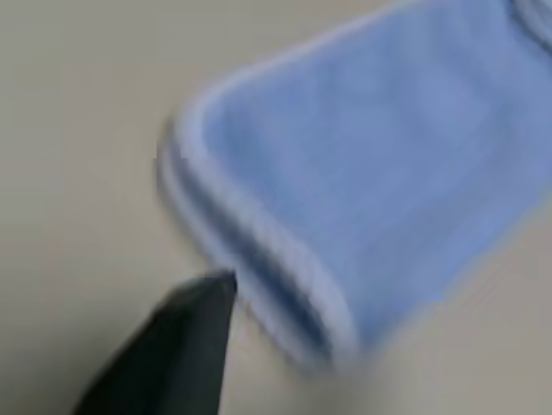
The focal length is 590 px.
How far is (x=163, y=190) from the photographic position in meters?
0.211

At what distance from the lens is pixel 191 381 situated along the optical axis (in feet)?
0.298

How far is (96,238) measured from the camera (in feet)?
0.645

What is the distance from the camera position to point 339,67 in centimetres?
24.8

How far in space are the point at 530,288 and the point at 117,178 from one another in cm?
16.8

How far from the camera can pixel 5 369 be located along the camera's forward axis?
0.171m

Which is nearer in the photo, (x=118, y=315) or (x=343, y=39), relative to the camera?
(x=118, y=315)

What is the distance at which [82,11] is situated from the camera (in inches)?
9.55

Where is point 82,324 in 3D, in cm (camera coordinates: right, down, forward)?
(-5.9, 3.6, 18.2)

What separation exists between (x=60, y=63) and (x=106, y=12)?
33 millimetres

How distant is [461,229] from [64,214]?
0.146 metres

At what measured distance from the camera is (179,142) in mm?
214

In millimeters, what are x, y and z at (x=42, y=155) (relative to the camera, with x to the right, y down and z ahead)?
(-79, -17, 207)

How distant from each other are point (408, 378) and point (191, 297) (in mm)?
125

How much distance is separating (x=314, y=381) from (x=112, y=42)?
0.151 metres

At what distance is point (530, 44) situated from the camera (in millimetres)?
295

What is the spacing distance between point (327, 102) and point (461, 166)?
0.207ft

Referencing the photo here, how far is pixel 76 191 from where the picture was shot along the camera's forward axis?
0.203 metres

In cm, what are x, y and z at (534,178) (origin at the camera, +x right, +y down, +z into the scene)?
(11.6, -1.3, 25.2)
